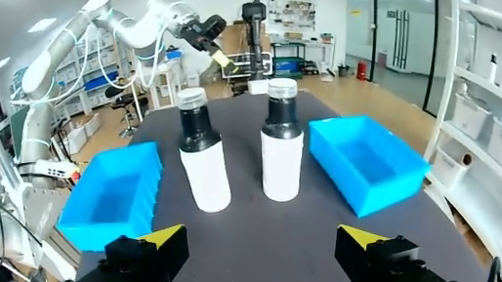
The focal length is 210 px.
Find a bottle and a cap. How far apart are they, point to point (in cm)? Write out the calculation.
Bottle: at (200, 147), depth ~ 26.1 cm
Cap: at (191, 99), depth ~ 23.4 cm
Difference in the image plane ~ 5.9 cm
Depth difference = 26.1 - 23.4 = 2.7 cm
Distance = sqrt(difference in the image plane**2 + depth difference**2) = sqrt(5.9**2 + 2.7**2) = 6.5 cm
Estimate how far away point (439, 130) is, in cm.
113.1
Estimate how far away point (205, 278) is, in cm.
23.4
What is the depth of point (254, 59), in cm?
243.1
